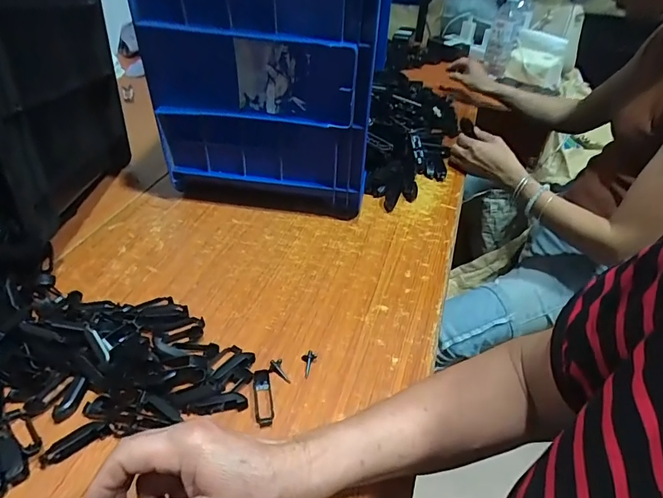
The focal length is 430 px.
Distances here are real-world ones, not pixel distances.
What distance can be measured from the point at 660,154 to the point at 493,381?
460 mm

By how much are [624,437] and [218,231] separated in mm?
536

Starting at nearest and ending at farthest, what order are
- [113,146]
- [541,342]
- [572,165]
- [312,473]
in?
[312,473] → [541,342] → [113,146] → [572,165]

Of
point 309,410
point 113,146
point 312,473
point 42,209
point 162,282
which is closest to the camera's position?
point 312,473

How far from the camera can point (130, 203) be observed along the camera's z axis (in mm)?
682

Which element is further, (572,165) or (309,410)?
(572,165)

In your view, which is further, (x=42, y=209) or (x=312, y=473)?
(x=42, y=209)

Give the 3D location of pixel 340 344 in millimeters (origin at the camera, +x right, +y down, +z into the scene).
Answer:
(10, 108, 488)

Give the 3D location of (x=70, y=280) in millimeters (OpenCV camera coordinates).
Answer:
(-334, 40, 549)

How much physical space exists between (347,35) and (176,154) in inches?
13.13

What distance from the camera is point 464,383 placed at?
34.4cm

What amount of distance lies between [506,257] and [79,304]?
706mm

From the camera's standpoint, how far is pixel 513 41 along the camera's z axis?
1.076 metres

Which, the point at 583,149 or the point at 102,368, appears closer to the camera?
the point at 102,368

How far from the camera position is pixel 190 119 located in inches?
23.04

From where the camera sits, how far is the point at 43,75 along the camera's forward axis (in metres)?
0.514

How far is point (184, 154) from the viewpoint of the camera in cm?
63.1

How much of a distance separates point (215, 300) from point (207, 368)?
0.107 metres

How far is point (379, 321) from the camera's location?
20.33 inches

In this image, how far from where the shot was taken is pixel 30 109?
0.476m

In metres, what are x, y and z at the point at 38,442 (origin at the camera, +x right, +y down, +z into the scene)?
(-0.262, 0.173, 0.385)

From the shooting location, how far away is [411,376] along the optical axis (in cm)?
46.4

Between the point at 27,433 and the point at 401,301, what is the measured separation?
40.6 centimetres
